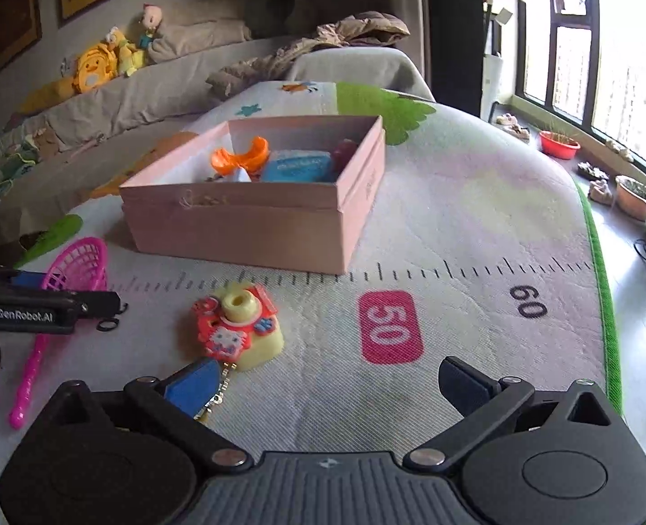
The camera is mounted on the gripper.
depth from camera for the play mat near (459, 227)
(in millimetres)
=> 276 millimetres
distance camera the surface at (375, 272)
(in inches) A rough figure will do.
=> 9 inches
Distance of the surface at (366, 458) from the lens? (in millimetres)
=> 55 millimetres
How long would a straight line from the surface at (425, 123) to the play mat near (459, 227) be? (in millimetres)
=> 228 millimetres
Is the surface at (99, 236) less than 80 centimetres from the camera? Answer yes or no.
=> Yes
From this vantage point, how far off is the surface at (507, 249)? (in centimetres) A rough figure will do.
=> 25 centimetres
